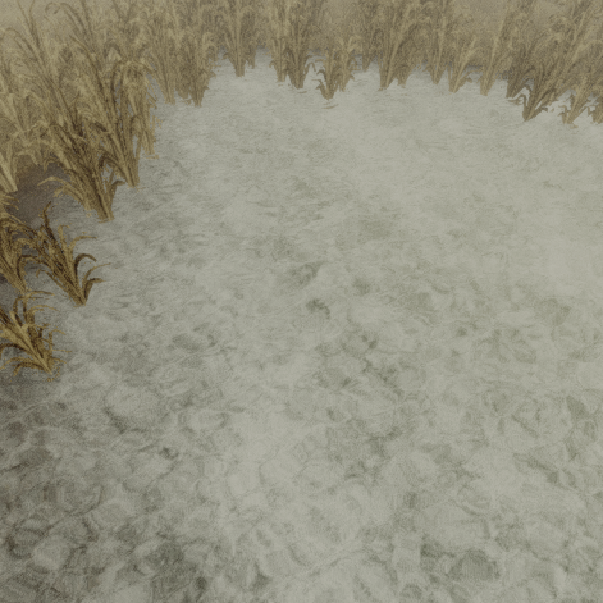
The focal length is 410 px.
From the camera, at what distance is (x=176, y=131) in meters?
8.22

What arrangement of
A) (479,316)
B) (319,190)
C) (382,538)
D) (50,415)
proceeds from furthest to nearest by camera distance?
(319,190) > (479,316) > (50,415) > (382,538)

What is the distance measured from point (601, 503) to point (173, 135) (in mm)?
8578

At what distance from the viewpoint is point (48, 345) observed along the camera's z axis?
4712 mm

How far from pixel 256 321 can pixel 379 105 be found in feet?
22.0

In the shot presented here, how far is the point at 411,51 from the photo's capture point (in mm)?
9300

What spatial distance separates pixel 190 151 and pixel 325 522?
22.0 ft

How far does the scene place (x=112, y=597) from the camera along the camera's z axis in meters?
3.13

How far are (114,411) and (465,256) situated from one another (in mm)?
5198

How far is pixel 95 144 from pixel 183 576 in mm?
5142

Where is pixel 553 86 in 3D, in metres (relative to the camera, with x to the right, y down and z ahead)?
(5.41, -4.56, 8.98)

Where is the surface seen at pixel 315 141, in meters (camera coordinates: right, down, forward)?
(0.29, -3.11, 8.30)

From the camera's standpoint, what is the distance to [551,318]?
5491 millimetres

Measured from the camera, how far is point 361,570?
3335 millimetres

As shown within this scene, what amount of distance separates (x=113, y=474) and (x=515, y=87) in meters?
10.7

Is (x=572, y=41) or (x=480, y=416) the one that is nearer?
(x=480, y=416)

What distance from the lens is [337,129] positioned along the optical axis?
28.3 ft

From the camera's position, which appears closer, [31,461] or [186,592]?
[186,592]

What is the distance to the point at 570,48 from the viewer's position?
8.43 metres

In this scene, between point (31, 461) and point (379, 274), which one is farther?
point (379, 274)

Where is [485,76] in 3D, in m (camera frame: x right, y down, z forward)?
(4.12, -4.97, 9.40)

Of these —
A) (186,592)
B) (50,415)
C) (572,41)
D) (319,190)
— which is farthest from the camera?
(572,41)

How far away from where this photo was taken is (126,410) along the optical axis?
166 inches
